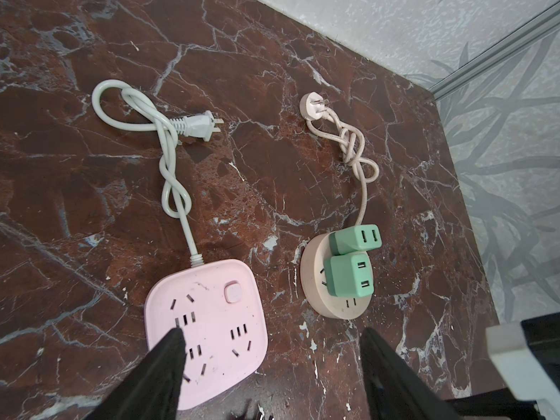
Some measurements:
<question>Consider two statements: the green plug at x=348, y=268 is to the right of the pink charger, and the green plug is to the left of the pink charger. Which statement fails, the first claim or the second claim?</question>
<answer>the second claim</answer>
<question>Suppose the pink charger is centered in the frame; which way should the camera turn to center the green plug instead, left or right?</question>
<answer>right</answer>
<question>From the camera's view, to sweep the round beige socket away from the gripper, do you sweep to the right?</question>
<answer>yes</answer>
